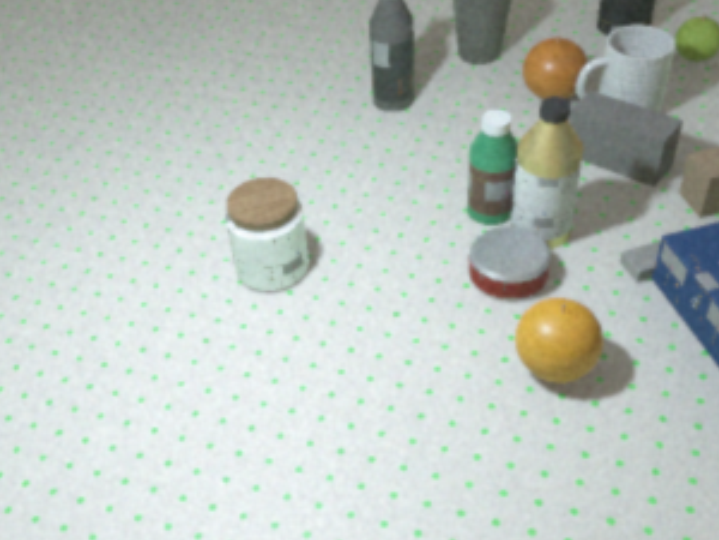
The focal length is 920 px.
Distance from camera: which is greater, the cup at pixel <482, 13> or the jar at pixel <267, 234>? Answer in a sentence.
Answer: Given the cup at pixel <482, 13> and the jar at pixel <267, 234>, the farther one from the lens is the cup.
Is the spot at pixel <691, 157> nearer to the camera than the spot at pixel <451, 404>, or the other way round? Answer in a sentence.
Answer: Between the spot at pixel <691, 157> and the spot at pixel <451, 404>, the nearer to the camera turns out to be the spot at pixel <451, 404>.
Measure the spot at pixel <691, 157> to the can at pixel <509, 262>, straight line. Answer in inches. Answer in a sentence.
Answer: distance from the spot at pixel <691, 157> to the can at pixel <509, 262> is roughly 9.9 inches
